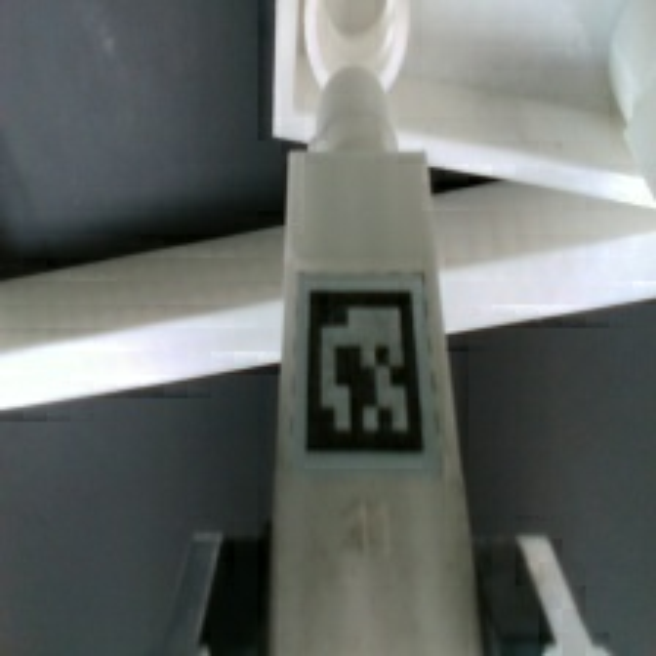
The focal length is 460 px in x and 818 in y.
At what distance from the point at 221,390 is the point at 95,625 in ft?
0.637

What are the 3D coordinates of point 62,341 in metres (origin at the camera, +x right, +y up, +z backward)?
(-0.117, -0.004, -0.201)

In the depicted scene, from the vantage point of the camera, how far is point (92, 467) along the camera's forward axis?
0.282 metres

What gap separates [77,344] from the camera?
0.201 metres

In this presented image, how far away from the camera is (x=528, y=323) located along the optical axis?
9.30 inches

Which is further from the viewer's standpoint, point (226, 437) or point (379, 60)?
point (226, 437)

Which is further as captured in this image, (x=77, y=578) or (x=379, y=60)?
(x=77, y=578)

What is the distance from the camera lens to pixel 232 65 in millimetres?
183

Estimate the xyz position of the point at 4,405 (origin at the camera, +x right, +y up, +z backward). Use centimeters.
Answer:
(-15.1, -2.1, -21.2)

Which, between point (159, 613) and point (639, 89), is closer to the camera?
point (639, 89)

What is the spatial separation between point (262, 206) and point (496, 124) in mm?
100

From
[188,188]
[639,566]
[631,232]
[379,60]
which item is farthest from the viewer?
[639,566]

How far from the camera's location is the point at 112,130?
0.637 feet

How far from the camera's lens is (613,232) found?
0.181 metres

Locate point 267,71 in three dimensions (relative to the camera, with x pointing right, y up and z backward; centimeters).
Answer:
(-2.6, 5.6, -18.4)

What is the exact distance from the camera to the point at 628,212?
18.3 cm

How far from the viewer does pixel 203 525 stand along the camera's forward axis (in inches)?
12.07

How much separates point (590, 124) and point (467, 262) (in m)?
0.054

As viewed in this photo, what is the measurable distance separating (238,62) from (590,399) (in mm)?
212

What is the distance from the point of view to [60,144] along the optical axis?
197 mm

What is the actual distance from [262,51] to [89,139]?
3.07 inches

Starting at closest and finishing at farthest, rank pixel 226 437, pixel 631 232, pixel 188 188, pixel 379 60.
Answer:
1. pixel 379 60
2. pixel 631 232
3. pixel 188 188
4. pixel 226 437

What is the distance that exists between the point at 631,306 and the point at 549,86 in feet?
0.307
